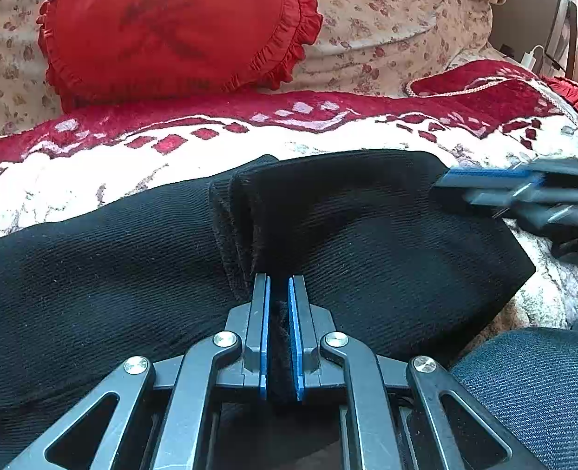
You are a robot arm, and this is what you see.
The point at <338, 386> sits 69 mm from the camera.
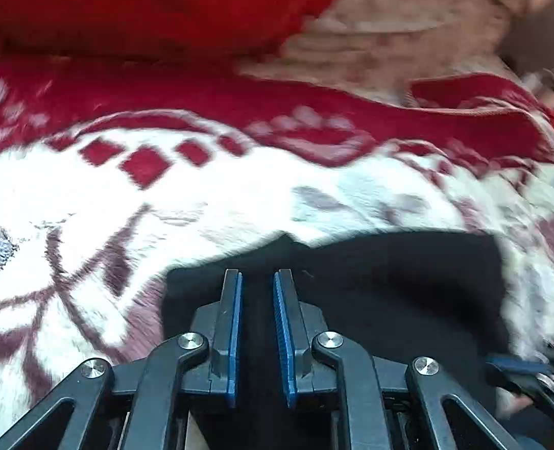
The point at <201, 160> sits 192 mm from the camera.
